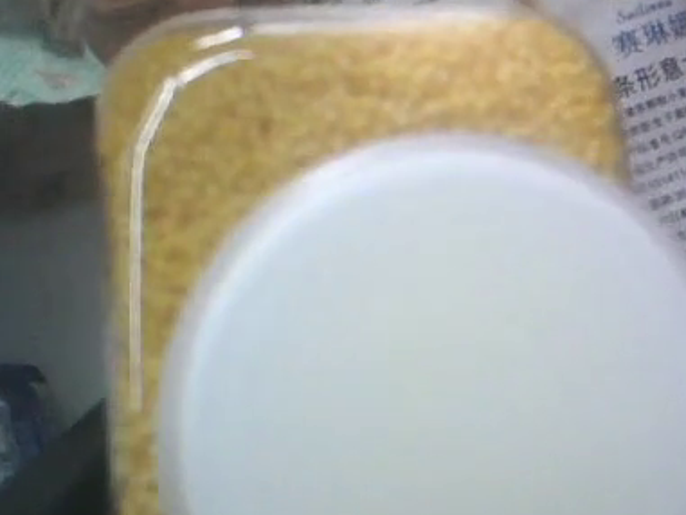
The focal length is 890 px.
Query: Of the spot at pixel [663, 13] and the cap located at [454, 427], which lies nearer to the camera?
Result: The cap located at [454, 427].
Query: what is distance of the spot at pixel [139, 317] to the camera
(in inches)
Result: 3.1in.
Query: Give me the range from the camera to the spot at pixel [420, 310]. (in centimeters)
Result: 6.7cm.
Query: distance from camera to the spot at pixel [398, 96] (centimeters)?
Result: 8.2cm.
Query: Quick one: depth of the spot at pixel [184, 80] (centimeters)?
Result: 8.2cm.
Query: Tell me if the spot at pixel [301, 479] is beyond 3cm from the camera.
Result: Yep.
